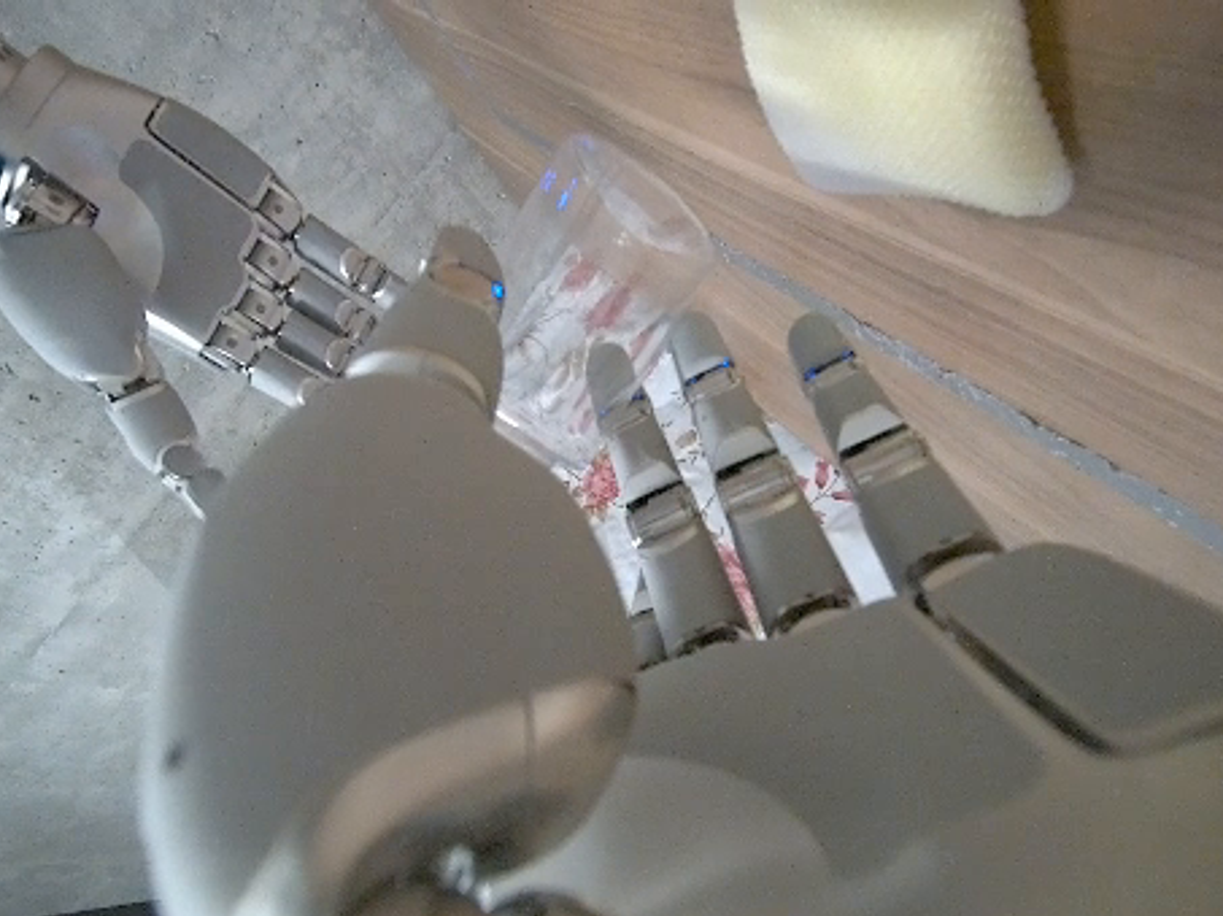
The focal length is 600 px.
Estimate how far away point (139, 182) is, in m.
0.248
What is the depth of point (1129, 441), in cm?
20.6
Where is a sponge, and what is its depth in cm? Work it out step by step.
Position in the image: (897, 82)
Edge pixels: (765, 108), (1046, 108)
Apparent span = 1046 - 765 = 281 px
True span: about 6.8 cm
Distance from the camera = focal length * true span / apparent span = 600 * 6.8 / 281 = 14.5 cm
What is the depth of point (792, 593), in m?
0.109
